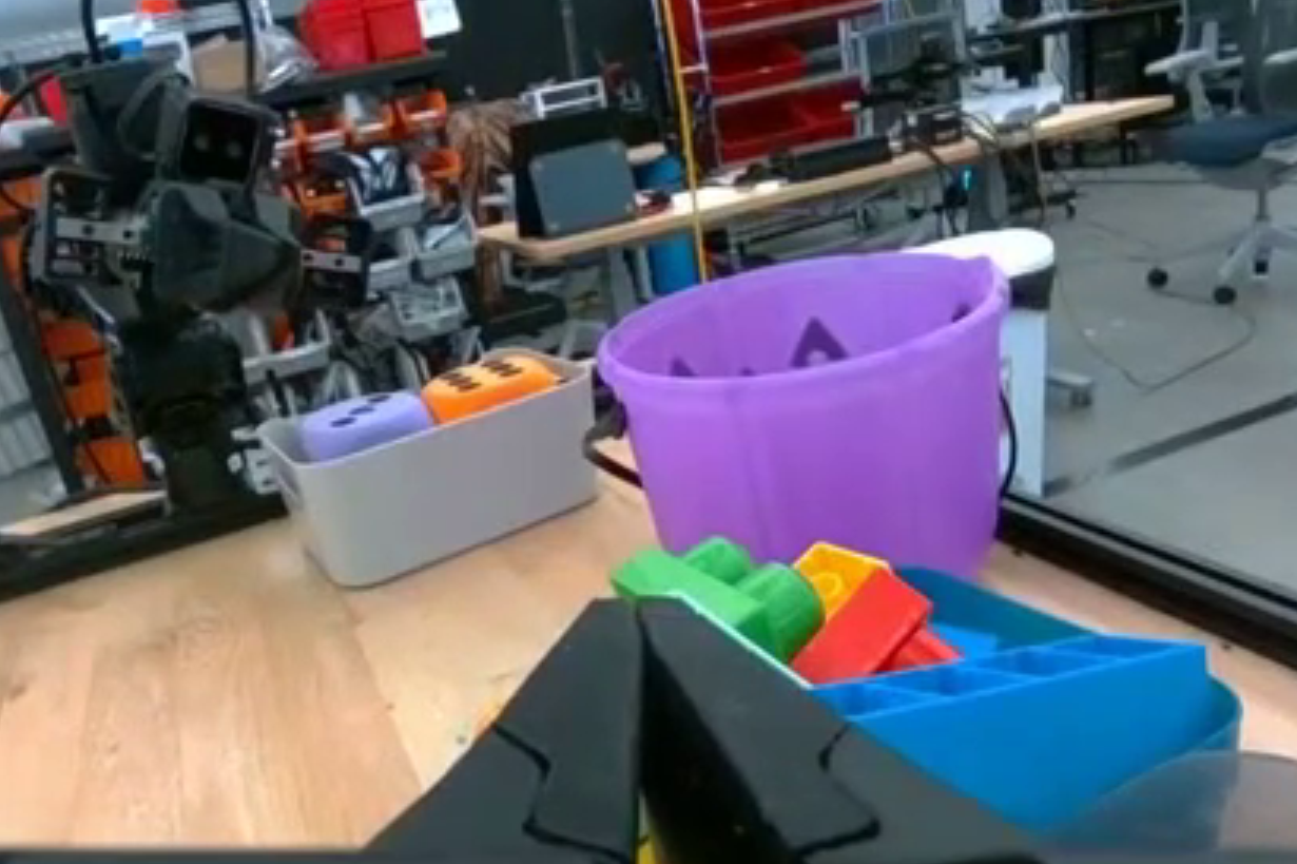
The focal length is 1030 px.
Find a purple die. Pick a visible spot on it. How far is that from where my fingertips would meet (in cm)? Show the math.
Where the fingertips would meet: pixel (626, 639), depth ≈ 10.9 cm
Purple die: pixel (365, 422), depth ≈ 62.1 cm
Forward = object depth - fingertip depth = 62.1 - 10.9 = 51.2 cm
Right of the fingertips ≈ -10.8 cm
Down from the fingertips ≈ -4.4 cm
Total distance = √(forward² + right² + down²) = √(51.2² + (-10.8)² + (-4.4)²) = 52.5 cm
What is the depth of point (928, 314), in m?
0.49
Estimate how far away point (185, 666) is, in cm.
54.5
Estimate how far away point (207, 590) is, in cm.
64.0
